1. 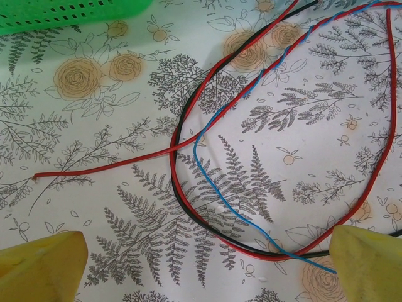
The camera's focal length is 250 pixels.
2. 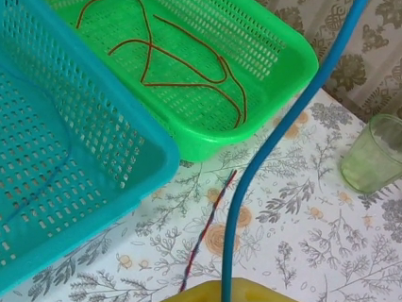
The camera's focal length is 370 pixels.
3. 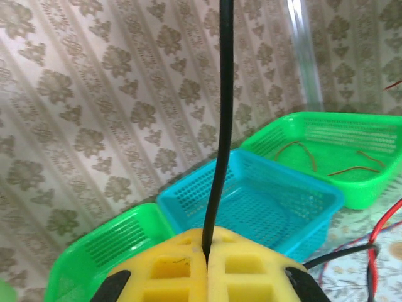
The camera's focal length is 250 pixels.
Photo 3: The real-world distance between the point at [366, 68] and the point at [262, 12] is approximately 340 mm.
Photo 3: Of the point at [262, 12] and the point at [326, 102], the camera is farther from the point at [326, 102].
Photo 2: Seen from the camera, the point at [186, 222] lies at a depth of 411 mm.
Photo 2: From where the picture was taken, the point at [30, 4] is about 400 mm away.
